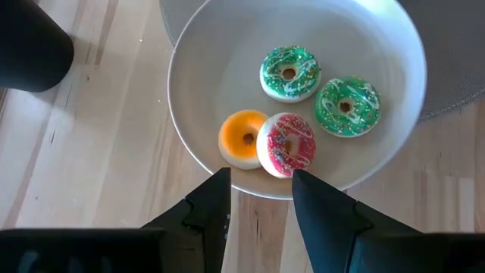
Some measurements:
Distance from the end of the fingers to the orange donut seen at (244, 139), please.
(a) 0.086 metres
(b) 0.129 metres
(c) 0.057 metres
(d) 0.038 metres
a
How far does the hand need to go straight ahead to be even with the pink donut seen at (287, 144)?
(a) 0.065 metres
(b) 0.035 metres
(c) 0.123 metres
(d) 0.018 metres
a
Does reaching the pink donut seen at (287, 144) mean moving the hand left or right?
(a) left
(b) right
b
